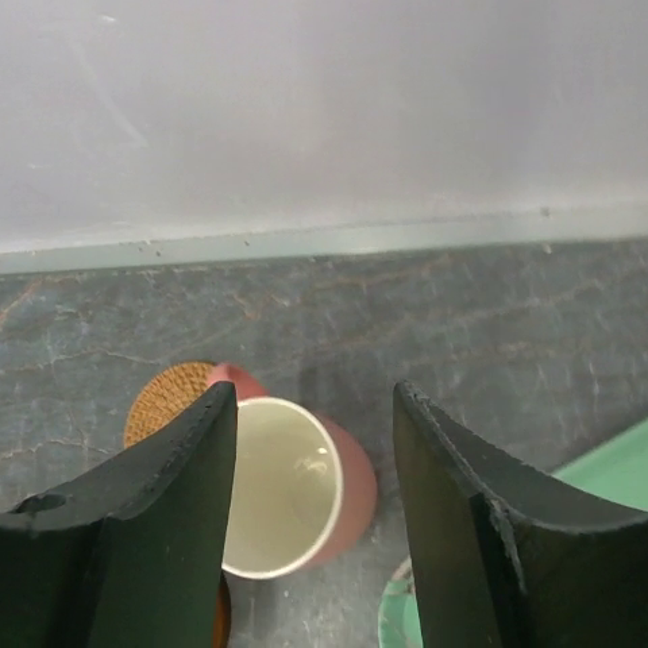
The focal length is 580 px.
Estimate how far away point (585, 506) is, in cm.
7.1
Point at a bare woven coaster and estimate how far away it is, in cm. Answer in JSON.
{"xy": [174, 388], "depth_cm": 41.5}
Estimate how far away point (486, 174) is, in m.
0.351
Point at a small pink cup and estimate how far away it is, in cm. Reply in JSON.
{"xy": [301, 509], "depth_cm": 35.6}
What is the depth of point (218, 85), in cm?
29.7
